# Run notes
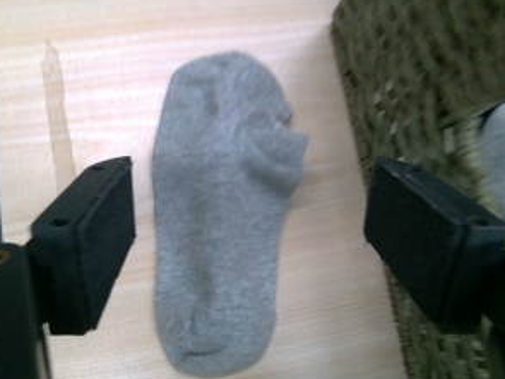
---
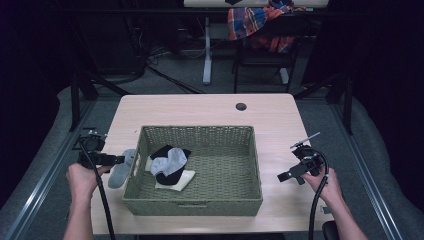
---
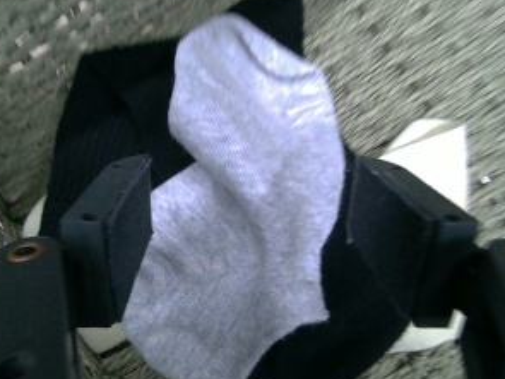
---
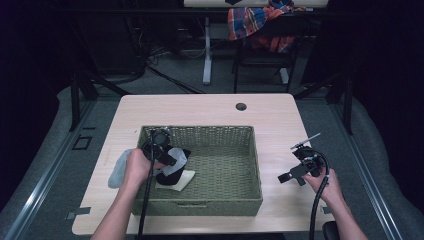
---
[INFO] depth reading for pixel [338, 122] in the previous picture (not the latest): 168 millimeters
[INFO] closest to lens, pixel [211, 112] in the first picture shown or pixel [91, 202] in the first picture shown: pixel [91, 202] in the first picture shown
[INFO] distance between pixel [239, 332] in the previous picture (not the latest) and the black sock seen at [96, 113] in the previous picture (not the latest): 95 millimeters
